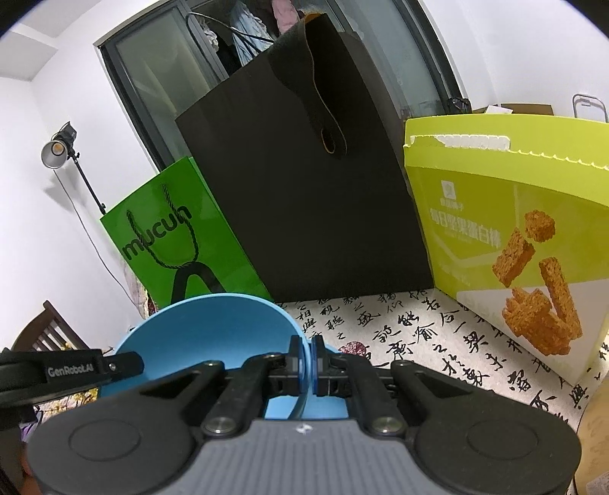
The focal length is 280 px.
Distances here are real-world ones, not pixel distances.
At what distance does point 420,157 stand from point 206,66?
1937mm

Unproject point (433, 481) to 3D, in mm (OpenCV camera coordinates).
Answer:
(23, 37, 37)

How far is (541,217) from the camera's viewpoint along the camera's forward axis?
132 mm

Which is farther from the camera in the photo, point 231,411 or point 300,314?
point 300,314

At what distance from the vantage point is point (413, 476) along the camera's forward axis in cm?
3.9

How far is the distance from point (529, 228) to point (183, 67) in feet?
6.993

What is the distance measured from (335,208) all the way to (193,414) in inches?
11.34

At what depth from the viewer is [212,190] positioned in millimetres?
379

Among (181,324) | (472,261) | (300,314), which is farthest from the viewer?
(300,314)

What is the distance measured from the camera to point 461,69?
1.630 meters

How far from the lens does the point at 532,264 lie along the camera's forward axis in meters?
0.156

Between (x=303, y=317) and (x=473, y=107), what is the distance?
8.158 ft

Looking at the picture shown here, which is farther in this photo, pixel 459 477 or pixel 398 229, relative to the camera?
pixel 398 229

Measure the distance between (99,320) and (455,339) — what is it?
1.730 meters

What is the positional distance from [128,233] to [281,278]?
0.255 metres

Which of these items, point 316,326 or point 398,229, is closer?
point 398,229

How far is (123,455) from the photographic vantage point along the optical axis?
3.8cm

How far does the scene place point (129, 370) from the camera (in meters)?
0.158

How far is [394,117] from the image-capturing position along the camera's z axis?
261mm

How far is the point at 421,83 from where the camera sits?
1.765 m

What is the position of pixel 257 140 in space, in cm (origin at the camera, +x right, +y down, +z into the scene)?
(-5.7, -15.9, 30.6)

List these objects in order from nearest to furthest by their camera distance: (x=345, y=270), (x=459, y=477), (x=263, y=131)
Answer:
(x=459, y=477) < (x=263, y=131) < (x=345, y=270)

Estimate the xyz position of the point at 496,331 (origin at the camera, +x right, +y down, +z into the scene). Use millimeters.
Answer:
(193, 58, 235)
